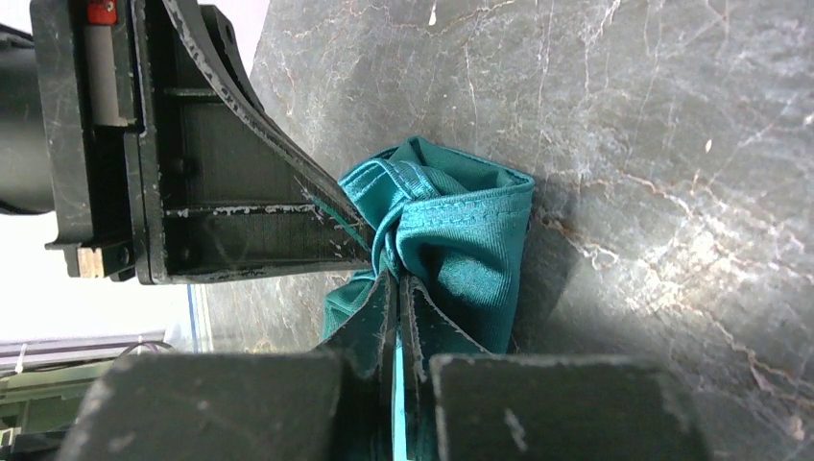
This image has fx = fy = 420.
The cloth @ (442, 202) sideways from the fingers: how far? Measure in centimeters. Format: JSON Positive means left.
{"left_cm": -1.2}

